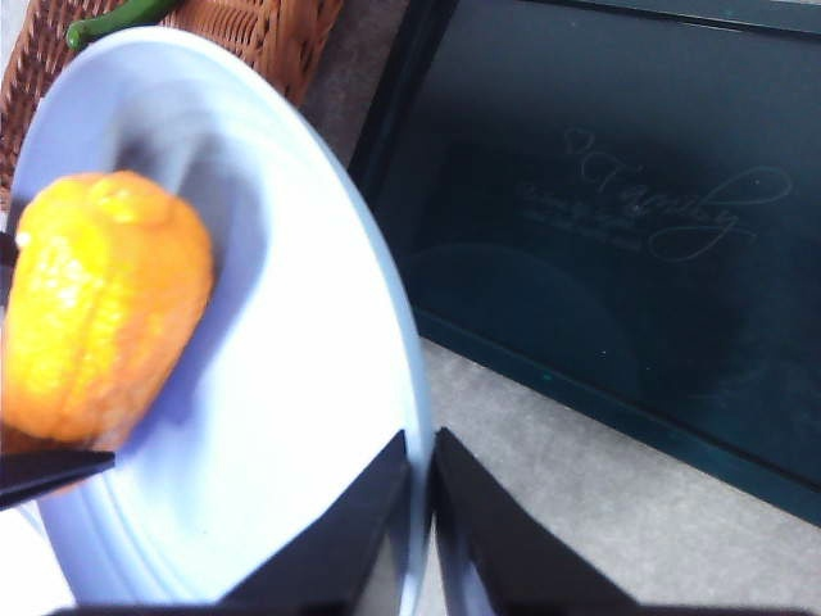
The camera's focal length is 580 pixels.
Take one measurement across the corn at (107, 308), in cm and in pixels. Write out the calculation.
Real span ≈ 7.9 cm
Endpoints: (90, 445), (126, 170)
Apparent span = √((126 - 90)² + (445 - 170)²) = 277 px
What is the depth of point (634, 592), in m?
0.21
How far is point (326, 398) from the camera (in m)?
0.14
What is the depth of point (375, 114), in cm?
28.3
